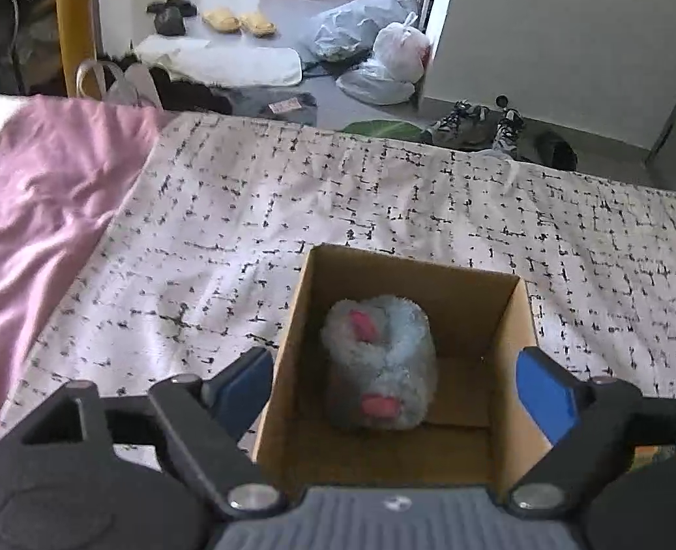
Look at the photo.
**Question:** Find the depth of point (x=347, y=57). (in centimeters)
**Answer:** 158

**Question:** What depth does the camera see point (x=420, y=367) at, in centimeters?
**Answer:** 31

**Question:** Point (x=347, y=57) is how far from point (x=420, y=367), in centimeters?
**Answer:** 151

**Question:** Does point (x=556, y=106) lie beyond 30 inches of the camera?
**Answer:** Yes

